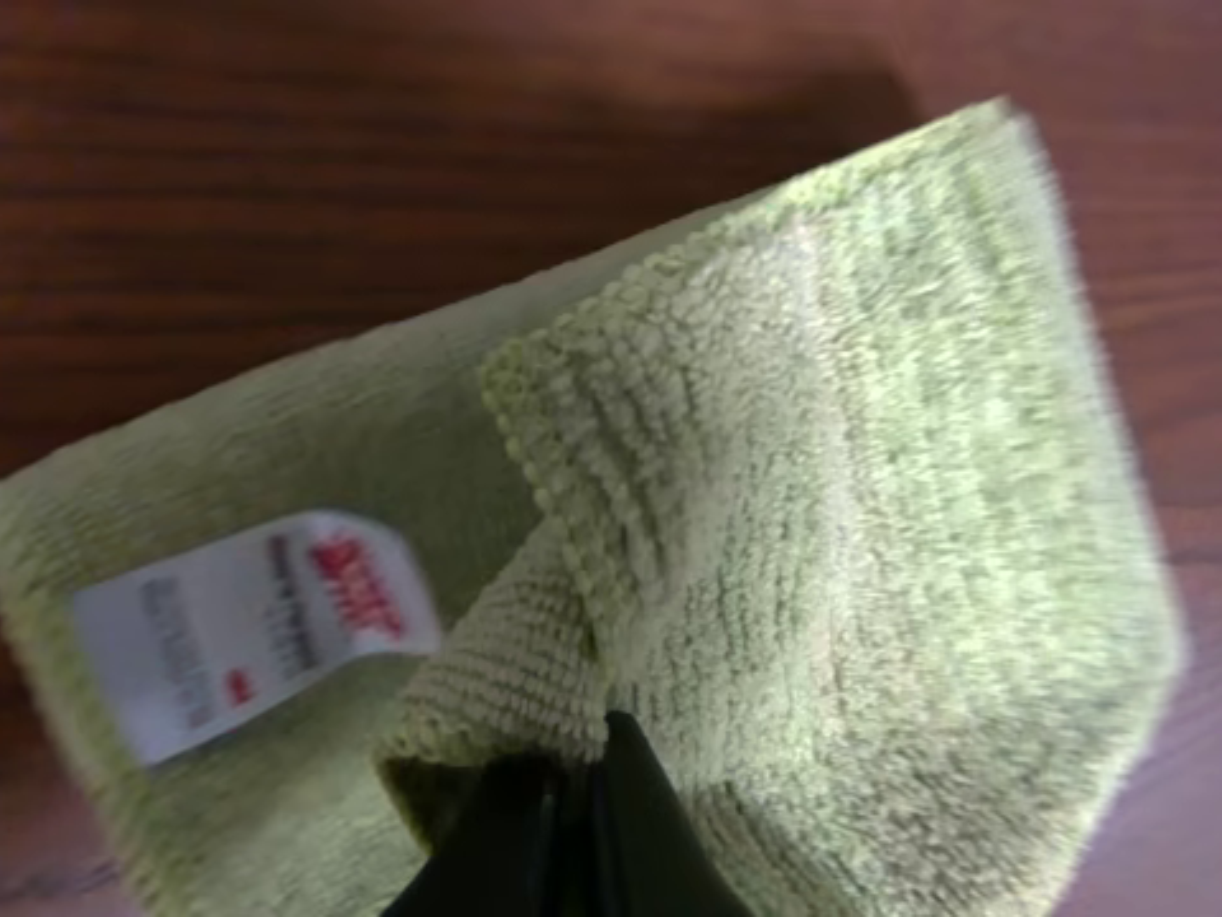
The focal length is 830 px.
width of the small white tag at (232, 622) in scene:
0.018 meters.
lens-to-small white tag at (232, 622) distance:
0.086 meters.
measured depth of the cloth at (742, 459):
0.112 meters.
